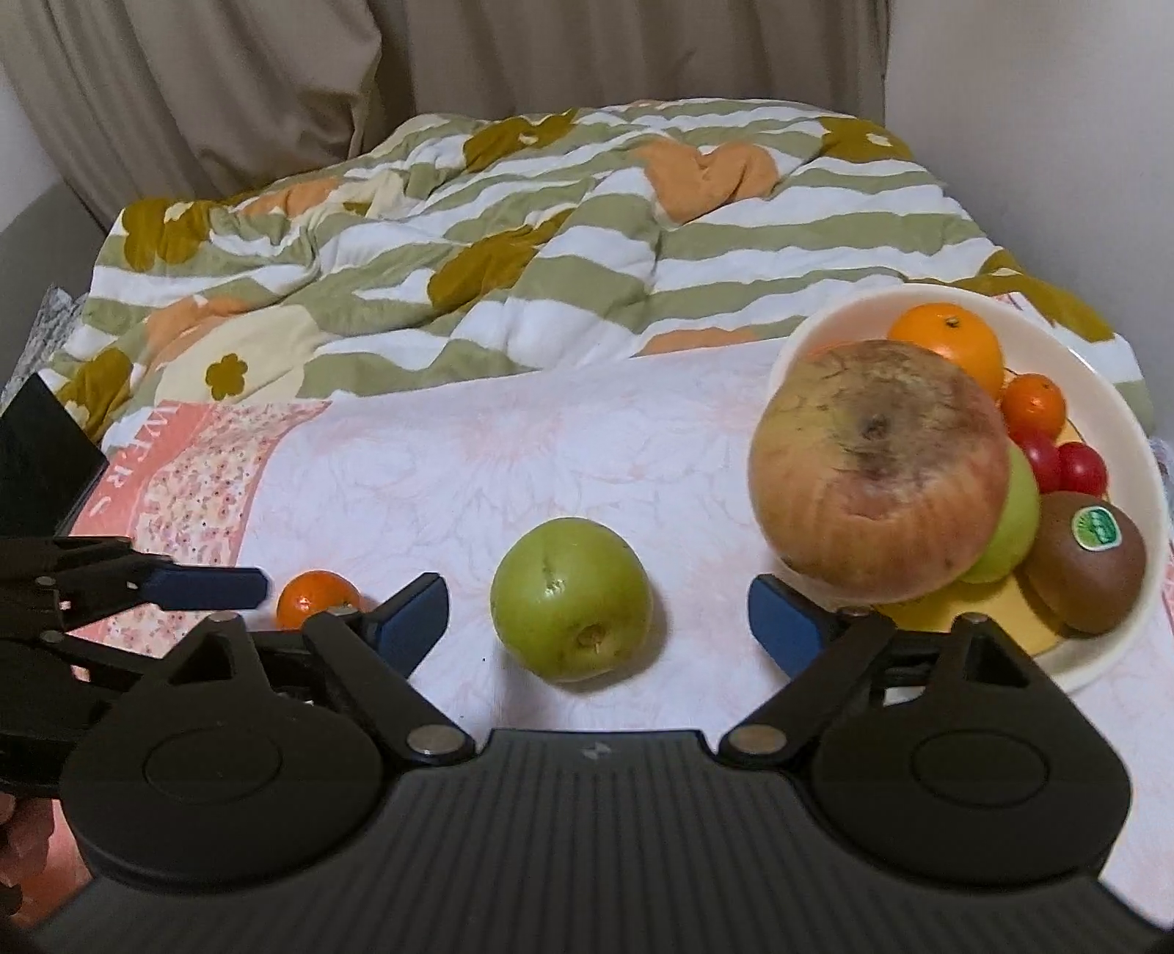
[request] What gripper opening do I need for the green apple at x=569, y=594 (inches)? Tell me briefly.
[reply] The width across the green apple at x=569, y=594 works out to 2.0 in.
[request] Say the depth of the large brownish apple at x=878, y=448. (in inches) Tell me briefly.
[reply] The large brownish apple at x=878, y=448 has a depth from the camera of 4.4 in.
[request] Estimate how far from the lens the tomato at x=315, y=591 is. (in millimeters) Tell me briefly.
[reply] The distance between the lens and the tomato at x=315, y=591 is 182 mm.
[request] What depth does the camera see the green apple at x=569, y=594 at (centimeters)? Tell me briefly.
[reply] The camera sees the green apple at x=569, y=594 at a depth of 15.7 cm.
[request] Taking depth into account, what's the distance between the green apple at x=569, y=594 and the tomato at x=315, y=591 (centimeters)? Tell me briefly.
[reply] Between the green apple at x=569, y=594 and the tomato at x=315, y=591, the distance is 10.1 cm.
